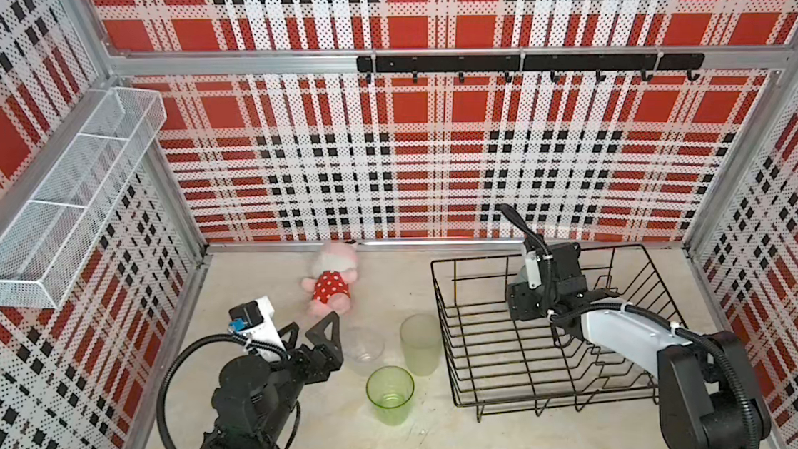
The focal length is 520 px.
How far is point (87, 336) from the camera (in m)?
0.872
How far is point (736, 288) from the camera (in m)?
1.121
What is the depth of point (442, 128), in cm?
105.2
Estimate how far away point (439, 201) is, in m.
1.214
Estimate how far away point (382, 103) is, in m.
1.005
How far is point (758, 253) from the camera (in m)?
1.040
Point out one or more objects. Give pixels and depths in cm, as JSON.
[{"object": "white wire mesh shelf", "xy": [57, 228], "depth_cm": 73.8}]
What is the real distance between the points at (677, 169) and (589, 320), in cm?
60.4
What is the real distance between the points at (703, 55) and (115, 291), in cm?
112.0
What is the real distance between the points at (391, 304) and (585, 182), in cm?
51.4
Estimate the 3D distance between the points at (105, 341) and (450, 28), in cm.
81.7
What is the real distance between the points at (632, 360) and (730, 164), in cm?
66.4
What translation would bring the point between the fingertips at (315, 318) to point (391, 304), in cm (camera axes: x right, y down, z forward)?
9.2, -1.5, 34.7
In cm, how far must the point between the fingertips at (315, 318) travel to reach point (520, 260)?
38.6
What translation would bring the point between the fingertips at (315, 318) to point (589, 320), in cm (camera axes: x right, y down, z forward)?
39.0, 0.0, -6.5
